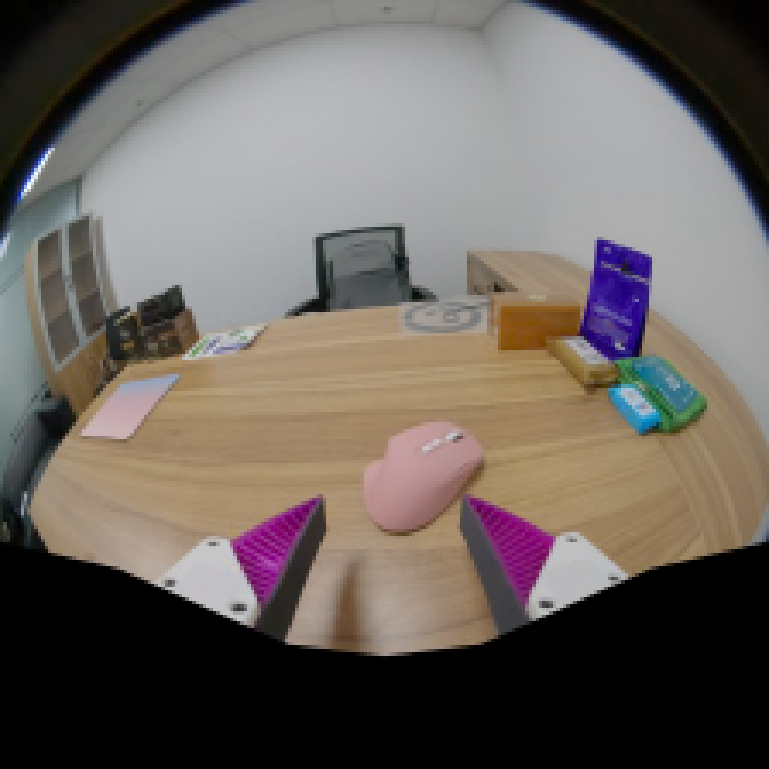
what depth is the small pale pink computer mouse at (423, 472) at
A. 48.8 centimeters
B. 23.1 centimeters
B
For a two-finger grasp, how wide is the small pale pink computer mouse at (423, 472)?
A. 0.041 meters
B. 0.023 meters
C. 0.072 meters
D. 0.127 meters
C
